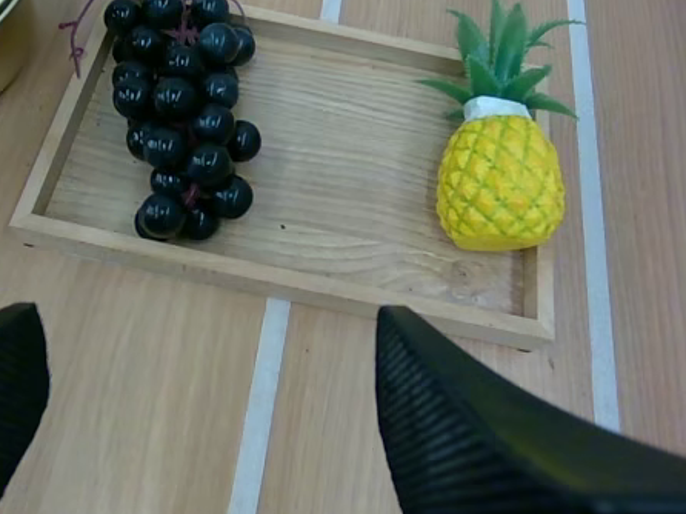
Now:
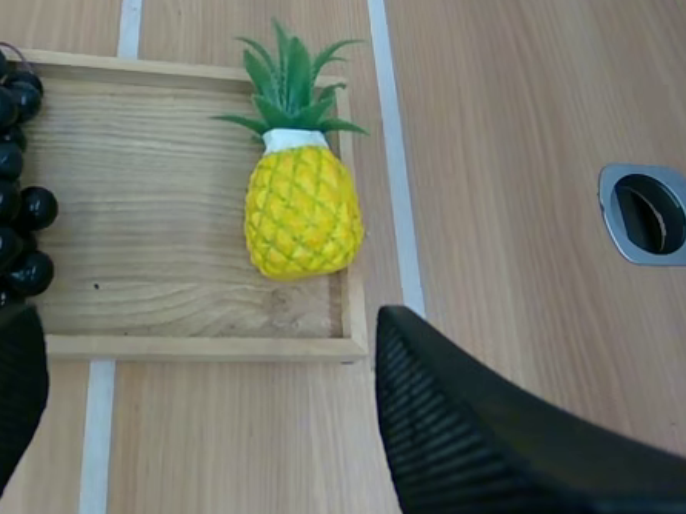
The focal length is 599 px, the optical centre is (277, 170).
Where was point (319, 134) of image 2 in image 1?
[525, 108]
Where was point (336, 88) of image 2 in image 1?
[535, 76]
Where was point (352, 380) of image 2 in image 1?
[528, 371]
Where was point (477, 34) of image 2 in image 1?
[685, 48]
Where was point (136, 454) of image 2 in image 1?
[302, 395]
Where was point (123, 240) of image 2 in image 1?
[312, 190]
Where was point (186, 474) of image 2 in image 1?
[349, 425]
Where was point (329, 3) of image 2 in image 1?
[528, 2]
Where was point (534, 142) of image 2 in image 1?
out of view
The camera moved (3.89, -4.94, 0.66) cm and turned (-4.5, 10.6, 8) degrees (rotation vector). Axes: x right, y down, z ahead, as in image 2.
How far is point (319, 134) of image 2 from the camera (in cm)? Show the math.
In image 1: (525, 108)
Lens distortion: small
Corrected for the turn = (525, 108) rotated by (4.5, -10.6, -8) degrees = (392, 40)
Disparity in y = 40 - 134 = -94 px
Pixels from centre = 40 - 170 = -130 px
Depth = (focal length × move down - pixels from centre × move ahead) / disparity = (599 × (-4.94) - (-130) × 0.66) / (-94) = (-2959.06 - (-85.8)) / (-94) = -2873.26 / (-94) = 30.6 cm
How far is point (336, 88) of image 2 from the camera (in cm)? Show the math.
In image 1: (535, 76)
Lens distortion: small
Corrected for the turn = (535, 76) rotated by (4.5, -10.6, -8) degrees = (398, 8)
Disparity in y = 8 - 88 = -80 px
Pixels from centre = 8 - 170 = -162 px
Depth = (focal length × move down - pixels from centre × move ahead) / disparity = (599 × (-4.94) - (-162) × 0.66) / (-80) = (-2959.06 - (-106.92)) / (-80) = -2852.14 / (-80) = 35.7 cm
